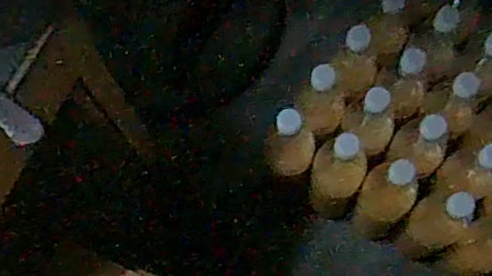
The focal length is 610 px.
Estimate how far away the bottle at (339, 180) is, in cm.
84.4
